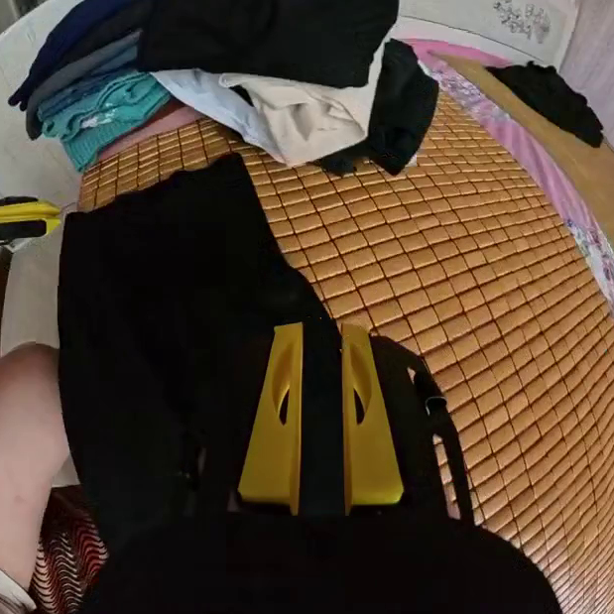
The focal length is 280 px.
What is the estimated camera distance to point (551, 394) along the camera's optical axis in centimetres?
29.4

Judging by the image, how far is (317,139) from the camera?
0.326 metres

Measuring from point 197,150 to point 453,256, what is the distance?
45.9 centimetres

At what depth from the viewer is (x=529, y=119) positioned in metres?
0.586

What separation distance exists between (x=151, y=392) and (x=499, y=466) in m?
0.431

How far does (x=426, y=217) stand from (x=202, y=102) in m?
0.373

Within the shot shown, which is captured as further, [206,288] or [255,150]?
[255,150]

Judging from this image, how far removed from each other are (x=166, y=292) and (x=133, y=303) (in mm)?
47

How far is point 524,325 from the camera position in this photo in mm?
331

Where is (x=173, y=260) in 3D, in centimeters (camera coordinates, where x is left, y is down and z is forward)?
(17.4, -6.2, 33.7)

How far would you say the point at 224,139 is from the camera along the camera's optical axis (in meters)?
0.442

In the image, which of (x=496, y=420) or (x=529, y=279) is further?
(x=529, y=279)

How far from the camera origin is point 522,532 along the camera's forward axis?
221mm

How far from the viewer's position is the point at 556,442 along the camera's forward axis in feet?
0.874

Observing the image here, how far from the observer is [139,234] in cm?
35.3

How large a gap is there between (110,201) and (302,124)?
0.336 m

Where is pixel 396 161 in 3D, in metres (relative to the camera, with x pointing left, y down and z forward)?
(-0.130, -0.221, 0.374)

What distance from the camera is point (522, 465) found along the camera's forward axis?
25.9 centimetres

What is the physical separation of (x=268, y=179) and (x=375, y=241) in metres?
0.189

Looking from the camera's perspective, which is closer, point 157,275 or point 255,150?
point 157,275

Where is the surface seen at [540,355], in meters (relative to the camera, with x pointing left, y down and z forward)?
(-0.342, 0.066, 0.315)
